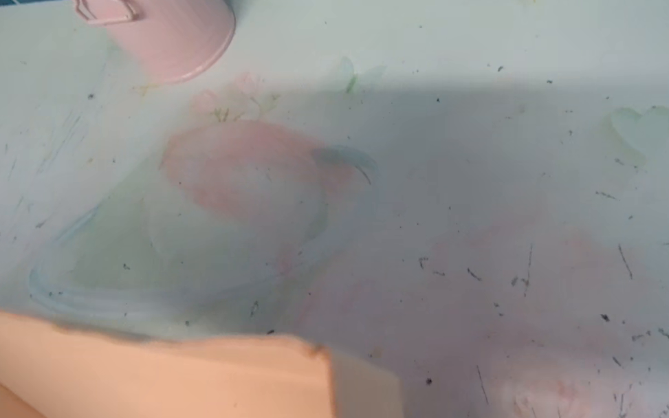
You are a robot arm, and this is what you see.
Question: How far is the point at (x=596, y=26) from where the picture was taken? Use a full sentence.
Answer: The distance from the camera to the point at (x=596, y=26) is 30.0 cm.

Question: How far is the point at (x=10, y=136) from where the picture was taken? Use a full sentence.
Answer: The distance from the camera to the point at (x=10, y=136) is 48.4 cm.

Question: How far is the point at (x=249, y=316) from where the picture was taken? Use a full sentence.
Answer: The distance from the camera to the point at (x=249, y=316) is 30.2 cm.

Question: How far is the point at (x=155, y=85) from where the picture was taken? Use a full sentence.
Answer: The distance from the camera to the point at (x=155, y=85) is 44.1 cm.

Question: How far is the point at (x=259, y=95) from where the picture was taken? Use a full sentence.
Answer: The distance from the camera to the point at (x=259, y=95) is 38.8 cm.

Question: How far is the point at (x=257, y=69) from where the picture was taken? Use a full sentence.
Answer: The distance from the camera to the point at (x=257, y=69) is 40.3 cm.

